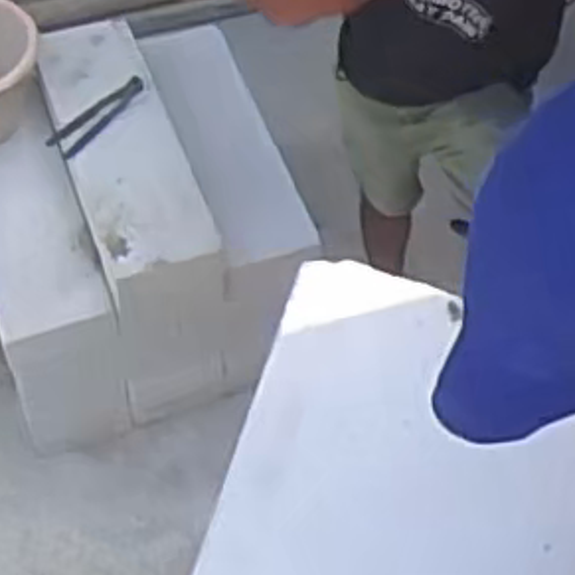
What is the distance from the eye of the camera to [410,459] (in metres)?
0.582

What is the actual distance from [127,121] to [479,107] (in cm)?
53.6

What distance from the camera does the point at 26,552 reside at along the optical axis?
1.979 m

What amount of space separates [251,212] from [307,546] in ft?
4.263

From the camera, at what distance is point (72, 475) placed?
204.3 centimetres

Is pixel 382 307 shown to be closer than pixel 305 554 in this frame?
No

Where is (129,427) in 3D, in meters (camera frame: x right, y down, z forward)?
(-0.290, 0.255, 2.123)

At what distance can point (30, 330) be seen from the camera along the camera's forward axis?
5.800 feet

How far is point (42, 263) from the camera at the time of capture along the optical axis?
5.745ft

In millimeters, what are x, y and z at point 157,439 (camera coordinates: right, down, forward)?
(-239, 277, 2124)

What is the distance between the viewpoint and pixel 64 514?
2019 millimetres

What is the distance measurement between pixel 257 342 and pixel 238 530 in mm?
1487

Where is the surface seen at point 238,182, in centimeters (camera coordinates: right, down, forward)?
(-7.8, -16.5, 179.5)

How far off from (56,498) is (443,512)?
5.090 ft

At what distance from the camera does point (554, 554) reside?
22.20 inches

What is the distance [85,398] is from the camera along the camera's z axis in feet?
6.731

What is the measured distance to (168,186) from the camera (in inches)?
68.54

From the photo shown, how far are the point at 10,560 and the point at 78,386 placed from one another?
0.306 m

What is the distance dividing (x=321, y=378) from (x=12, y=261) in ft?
4.059

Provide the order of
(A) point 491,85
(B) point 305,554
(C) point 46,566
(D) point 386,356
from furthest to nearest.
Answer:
(C) point 46,566
(A) point 491,85
(D) point 386,356
(B) point 305,554

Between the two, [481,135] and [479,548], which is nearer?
[479,548]

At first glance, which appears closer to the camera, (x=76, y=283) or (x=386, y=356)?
(x=386, y=356)

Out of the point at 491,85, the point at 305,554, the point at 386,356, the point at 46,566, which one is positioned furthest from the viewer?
the point at 46,566
